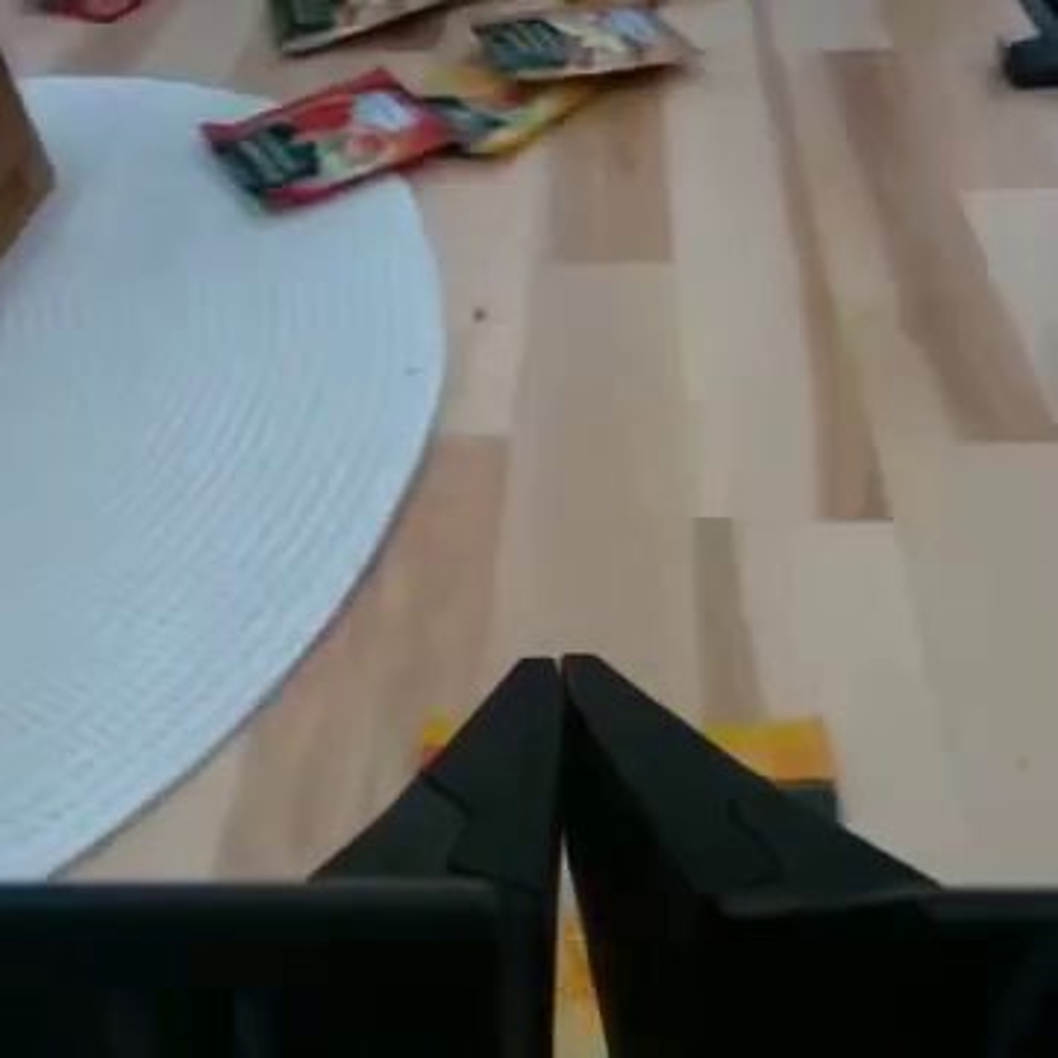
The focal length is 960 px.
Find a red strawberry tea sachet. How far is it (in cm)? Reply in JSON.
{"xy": [348, 133], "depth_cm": 33.5}
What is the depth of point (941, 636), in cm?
21.2
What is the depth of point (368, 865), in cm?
6.2
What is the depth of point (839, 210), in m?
0.300
